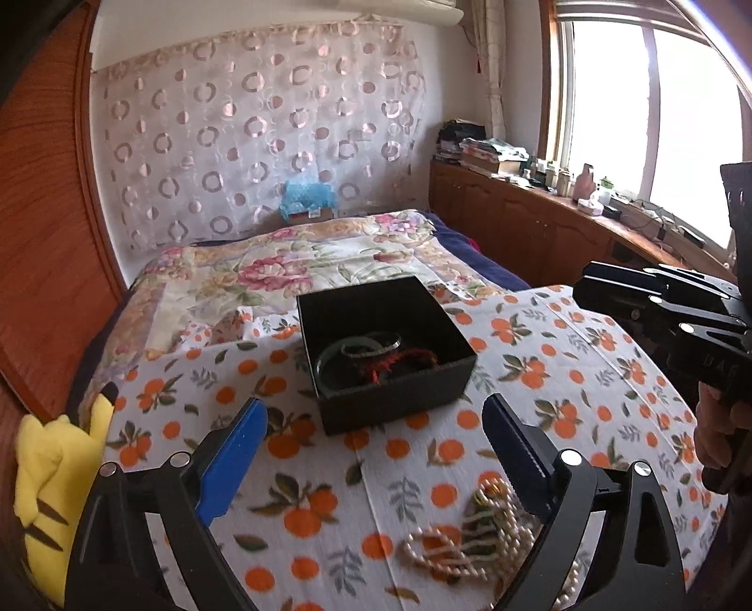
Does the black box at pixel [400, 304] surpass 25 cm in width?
no

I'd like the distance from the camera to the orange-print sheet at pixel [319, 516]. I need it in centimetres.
The range from the camera to the orange-print sheet at pixel [319, 516] is 16.8 cm.

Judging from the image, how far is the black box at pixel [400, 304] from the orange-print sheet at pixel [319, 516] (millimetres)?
The distance of the black box at pixel [400, 304] from the orange-print sheet at pixel [319, 516] is about 220 mm.

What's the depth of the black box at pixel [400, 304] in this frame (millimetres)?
Relative to the camera, the black box at pixel [400, 304] sits at a depth of 309 mm.

